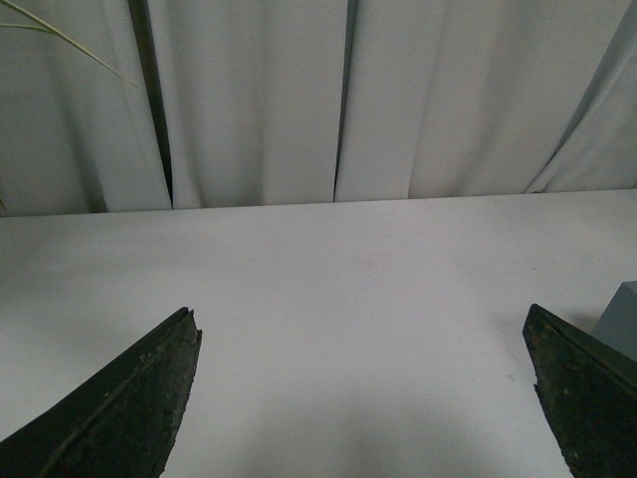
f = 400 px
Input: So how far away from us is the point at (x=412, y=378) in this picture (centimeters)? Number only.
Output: 32.4
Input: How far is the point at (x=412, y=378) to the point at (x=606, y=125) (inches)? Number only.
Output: 17.8
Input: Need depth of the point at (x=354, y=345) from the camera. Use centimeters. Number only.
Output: 35.0
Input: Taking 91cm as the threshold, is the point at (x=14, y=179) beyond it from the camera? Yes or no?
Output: No
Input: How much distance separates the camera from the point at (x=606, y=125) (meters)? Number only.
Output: 0.524
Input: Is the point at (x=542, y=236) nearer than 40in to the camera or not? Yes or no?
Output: Yes
